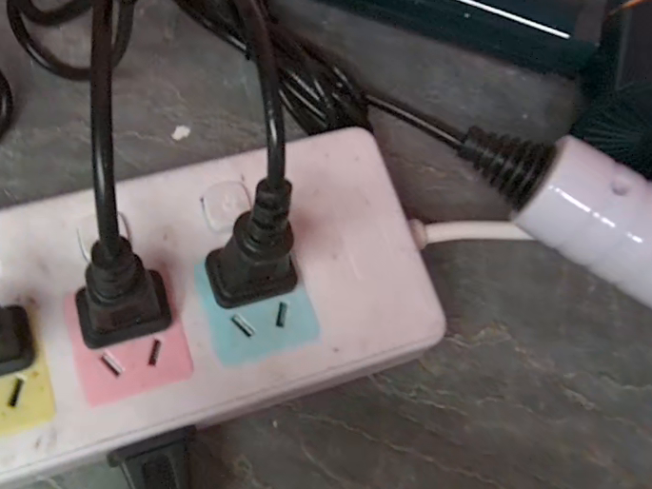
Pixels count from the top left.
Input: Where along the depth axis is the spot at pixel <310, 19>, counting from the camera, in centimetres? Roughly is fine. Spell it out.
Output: Twenty-nine centimetres
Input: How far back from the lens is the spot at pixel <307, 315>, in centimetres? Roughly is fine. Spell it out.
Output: Twenty-one centimetres
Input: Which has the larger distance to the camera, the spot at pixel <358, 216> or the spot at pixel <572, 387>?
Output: The spot at pixel <572, 387>
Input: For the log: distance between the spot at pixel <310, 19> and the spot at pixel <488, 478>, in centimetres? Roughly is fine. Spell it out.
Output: Nineteen centimetres
